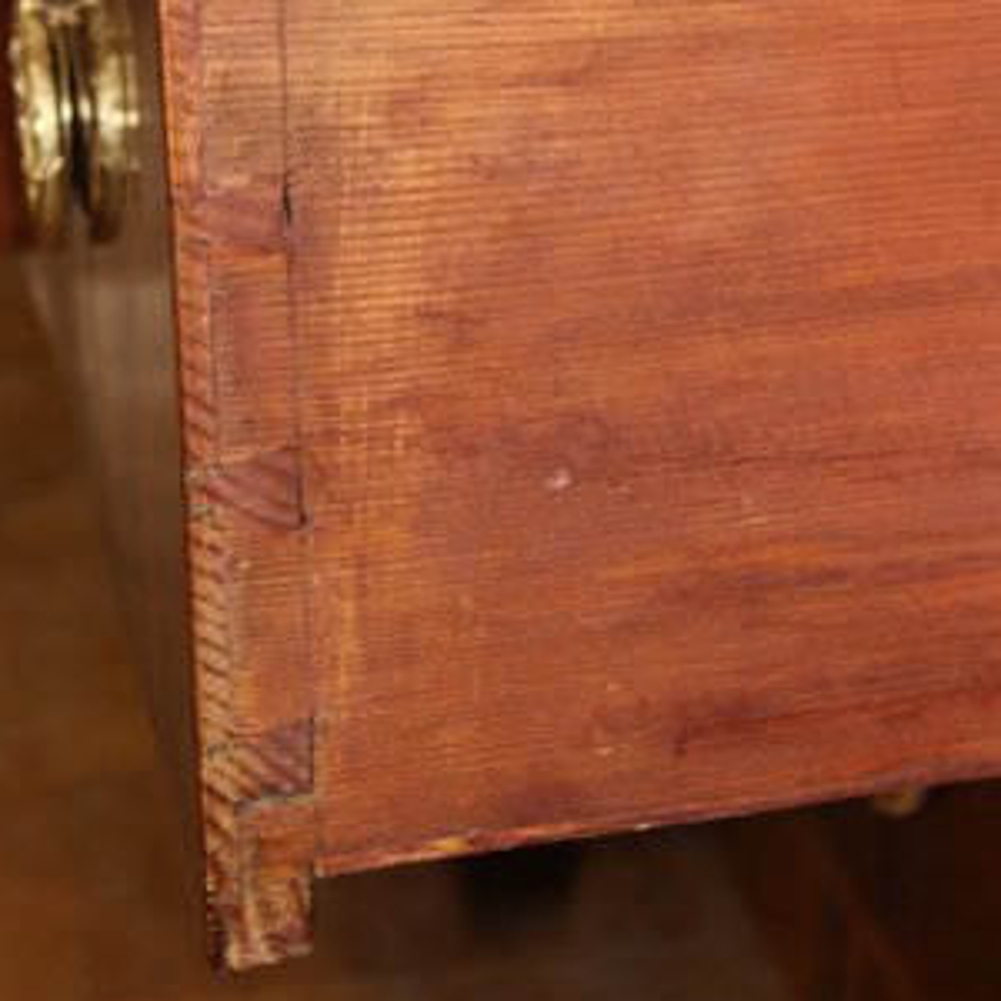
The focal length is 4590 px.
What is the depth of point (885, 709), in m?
0.95
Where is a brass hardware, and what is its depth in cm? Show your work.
Pixel: (71, 115)
Edges: (61, 5), (95, 241)
Apparent span = sqrt((95 - 61)**2 + (241 - 5)**2) = 238 px
Physical span ~ 5.5 cm
Depth = focal length * physical span / apparent span = 4590 * 5.5 / 238 = 106.1 cm
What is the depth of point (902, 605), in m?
0.95
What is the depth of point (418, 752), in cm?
92.5
